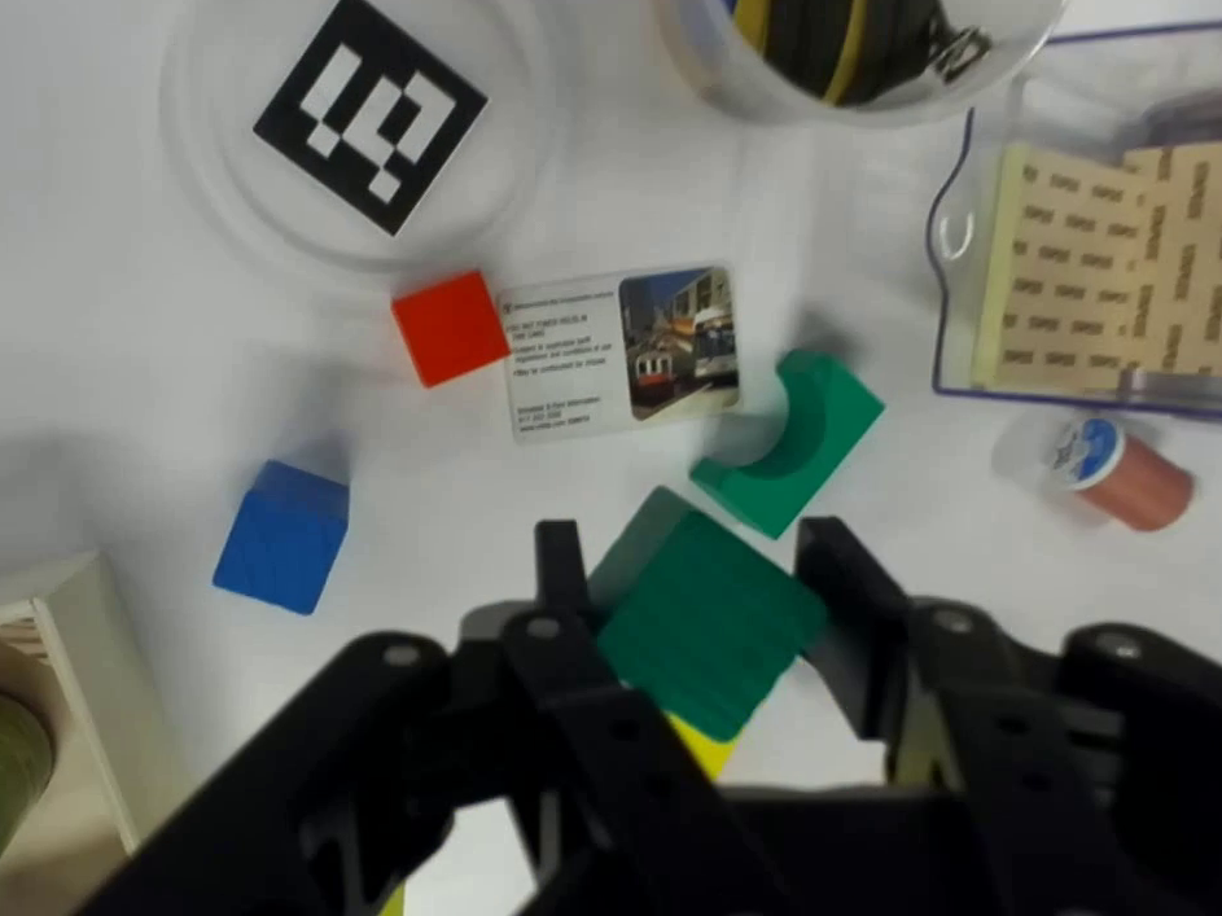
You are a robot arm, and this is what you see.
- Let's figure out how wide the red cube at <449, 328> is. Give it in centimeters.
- Looks like 3.1 centimeters.
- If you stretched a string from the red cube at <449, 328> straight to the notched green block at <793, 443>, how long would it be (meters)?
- Somewhere around 0.134 meters.
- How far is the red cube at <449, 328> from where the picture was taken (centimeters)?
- About 29.8 centimeters from the camera.
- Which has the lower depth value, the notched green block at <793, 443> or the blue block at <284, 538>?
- The blue block is closest.
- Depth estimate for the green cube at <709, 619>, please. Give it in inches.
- It's roughly 5.9 inches from the lens.
